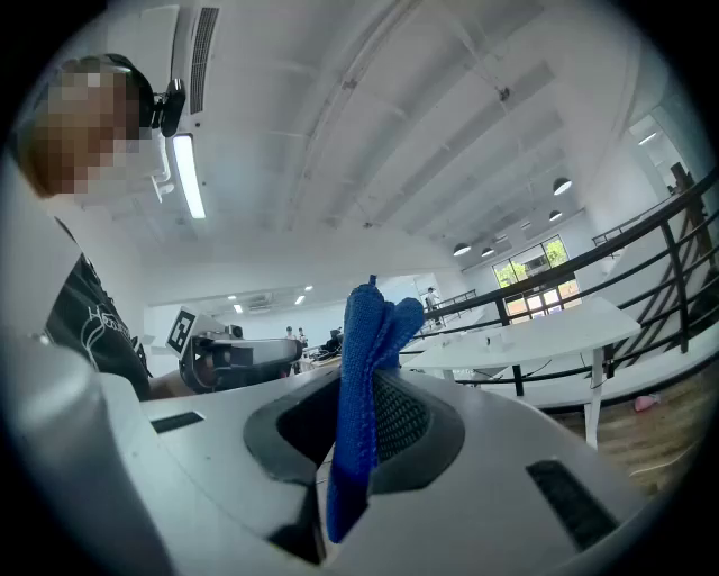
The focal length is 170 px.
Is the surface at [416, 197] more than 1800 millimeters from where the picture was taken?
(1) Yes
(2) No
1
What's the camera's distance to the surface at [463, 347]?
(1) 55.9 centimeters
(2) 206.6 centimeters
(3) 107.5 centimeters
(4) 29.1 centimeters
3
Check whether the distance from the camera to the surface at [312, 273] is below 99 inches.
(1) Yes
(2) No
2
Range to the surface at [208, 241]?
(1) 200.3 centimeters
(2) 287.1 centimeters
2
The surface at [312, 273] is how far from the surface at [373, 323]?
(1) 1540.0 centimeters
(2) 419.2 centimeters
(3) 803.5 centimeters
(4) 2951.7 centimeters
2
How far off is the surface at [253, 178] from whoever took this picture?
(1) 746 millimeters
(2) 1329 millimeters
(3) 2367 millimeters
3
